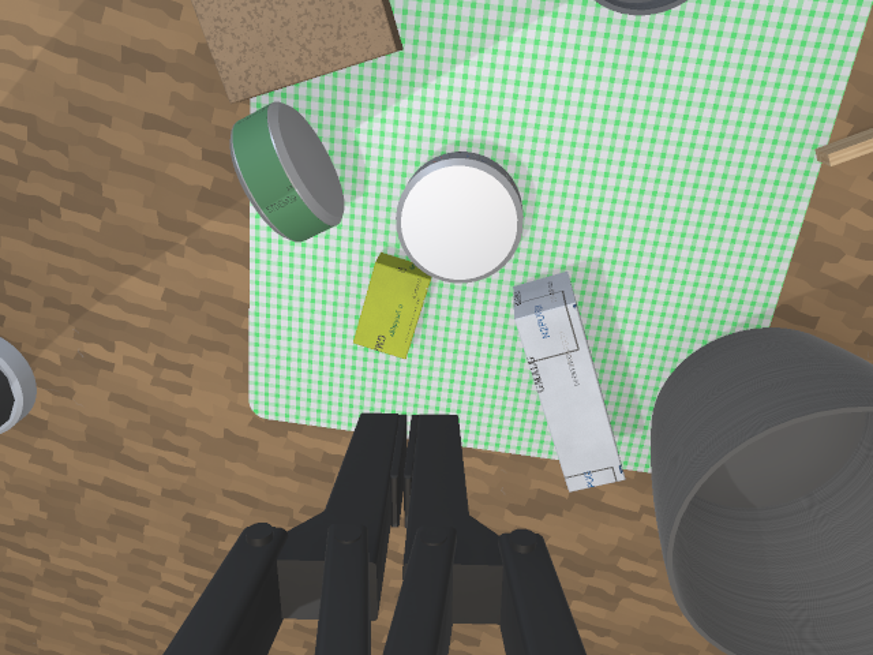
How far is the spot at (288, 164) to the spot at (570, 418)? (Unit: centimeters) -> 24.7 cm
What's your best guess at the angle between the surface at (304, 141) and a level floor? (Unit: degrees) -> 90 deg
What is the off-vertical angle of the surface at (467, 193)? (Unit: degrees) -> 90 deg
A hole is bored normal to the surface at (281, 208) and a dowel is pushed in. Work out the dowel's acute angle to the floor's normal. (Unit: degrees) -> 19 deg
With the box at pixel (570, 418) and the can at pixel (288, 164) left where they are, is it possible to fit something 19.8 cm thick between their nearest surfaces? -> No
